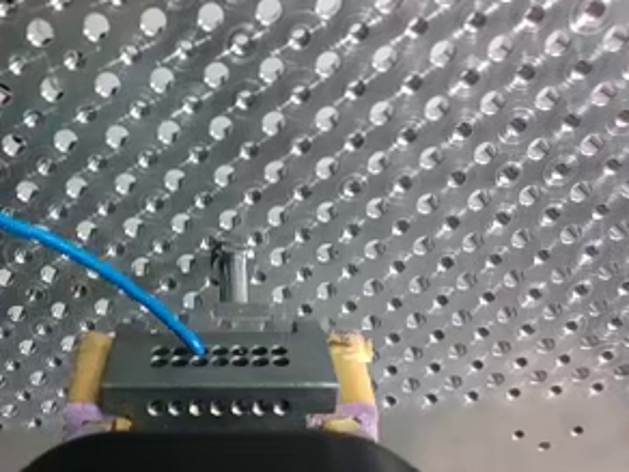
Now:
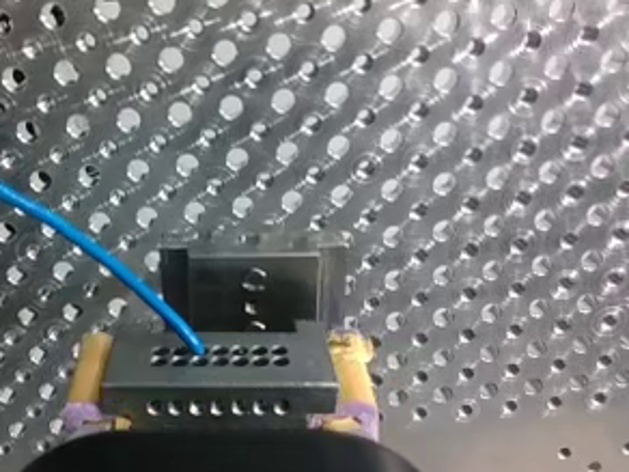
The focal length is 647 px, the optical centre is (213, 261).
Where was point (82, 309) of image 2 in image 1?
[70, 307]
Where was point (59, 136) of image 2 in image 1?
[46, 150]
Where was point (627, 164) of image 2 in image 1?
[600, 187]
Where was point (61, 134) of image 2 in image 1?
[48, 148]
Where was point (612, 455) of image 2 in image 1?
[559, 436]
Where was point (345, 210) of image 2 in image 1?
[328, 224]
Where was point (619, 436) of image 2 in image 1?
[567, 420]
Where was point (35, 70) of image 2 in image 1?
[20, 85]
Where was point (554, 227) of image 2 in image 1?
[525, 242]
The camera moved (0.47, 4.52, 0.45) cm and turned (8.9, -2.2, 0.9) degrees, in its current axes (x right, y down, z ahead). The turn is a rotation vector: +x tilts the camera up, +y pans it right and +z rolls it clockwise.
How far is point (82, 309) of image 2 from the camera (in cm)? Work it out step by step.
Match in image 1: (70, 307)
Lens distortion: small
With the camera's turn undone = (70, 307) rotated by (-8.9, 2.2, -0.9) degrees = (94, 411)
Shift in y = 411 - 309 = 102 px
Pixels from centre = 411 - 261 = 150 px
Depth = (focal length × move down - pixels from centre × move ahead) / shift = (647 × 4.52 - 150 × 0.45) / 102 = (2924.44 - 67.5) / 102 = 2856.94 / 102 = 28.0 cm
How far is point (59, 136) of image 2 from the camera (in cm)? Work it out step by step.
Match in image 1: (46, 150)
Lens distortion: small
With the camera's turn undone = (46, 150) rotated by (-8.9, 2.2, -0.9) degrees = (74, 254)
Shift in y = 254 - 136 = 118 px
Pixels from centre = 254 - 261 = -7 px
Depth = (focal length × move down - pixels from centre × move ahead) / shift = (647 × 4.52 - (-7) × 0.45) / 118 = (2924.44 - (-3.15)) / 118 = 2927.59 / 118 = 24.8 cm
